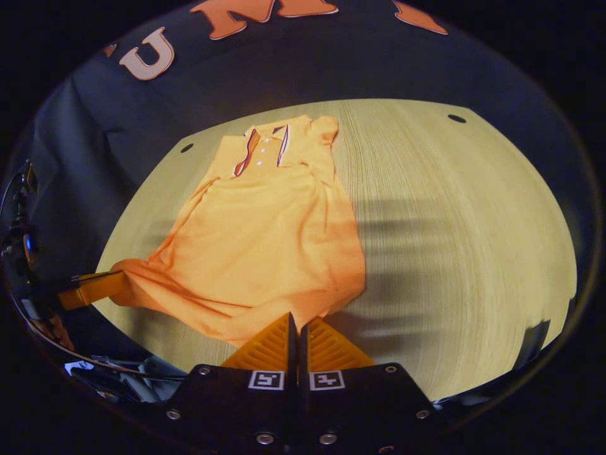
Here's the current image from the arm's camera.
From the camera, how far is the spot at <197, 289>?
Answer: approximately 0.219 m
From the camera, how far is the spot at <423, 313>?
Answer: approximately 0.152 m
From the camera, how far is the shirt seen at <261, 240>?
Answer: approximately 0.242 m
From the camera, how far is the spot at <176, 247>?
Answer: approximately 0.267 m
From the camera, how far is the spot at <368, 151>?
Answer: approximately 0.303 m
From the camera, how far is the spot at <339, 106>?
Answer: approximately 0.459 m
